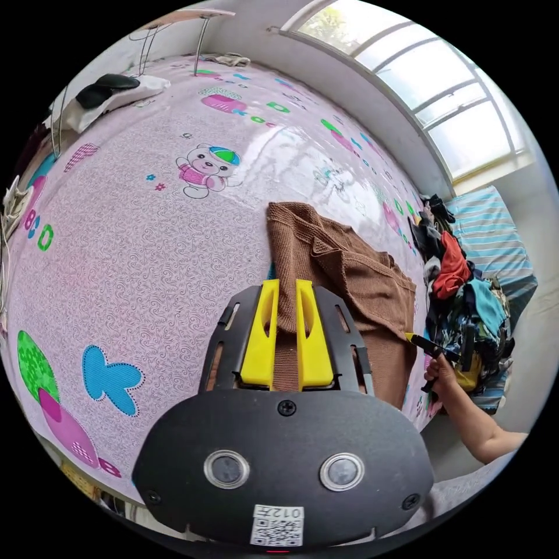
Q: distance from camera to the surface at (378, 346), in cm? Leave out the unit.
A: 31.5
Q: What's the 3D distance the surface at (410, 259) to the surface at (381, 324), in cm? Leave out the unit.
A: 44.5
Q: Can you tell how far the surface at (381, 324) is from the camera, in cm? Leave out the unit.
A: 30.2
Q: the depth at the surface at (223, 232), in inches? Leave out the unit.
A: 8.3
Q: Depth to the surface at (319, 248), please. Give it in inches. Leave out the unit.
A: 10.4
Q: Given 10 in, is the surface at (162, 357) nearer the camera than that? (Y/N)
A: Y
